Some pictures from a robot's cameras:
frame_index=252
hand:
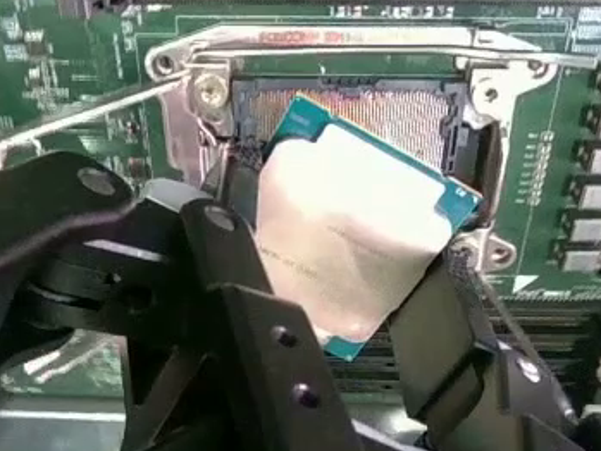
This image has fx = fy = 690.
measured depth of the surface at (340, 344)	16.6 centimeters
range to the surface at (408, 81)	17.4 centimeters
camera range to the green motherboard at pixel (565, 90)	17.8 centimeters
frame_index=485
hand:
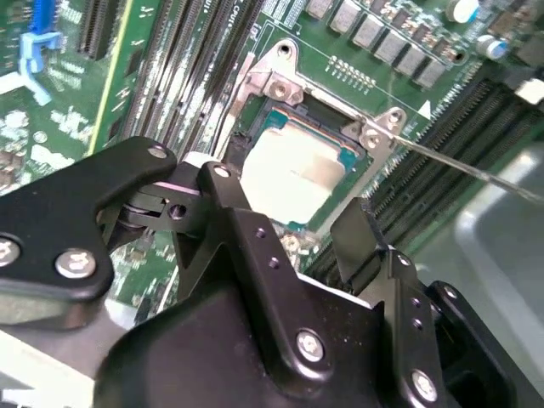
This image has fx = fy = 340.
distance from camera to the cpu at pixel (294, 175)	15.7 centimeters
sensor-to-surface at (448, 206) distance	17.3 centimeters
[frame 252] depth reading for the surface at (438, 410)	13.1 centimeters
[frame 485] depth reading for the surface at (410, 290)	9.8 centimeters
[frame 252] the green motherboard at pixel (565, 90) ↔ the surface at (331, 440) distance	13.5 centimeters
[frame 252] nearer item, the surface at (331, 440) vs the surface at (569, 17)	The surface at (331, 440)
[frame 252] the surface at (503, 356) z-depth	12.5 centimeters
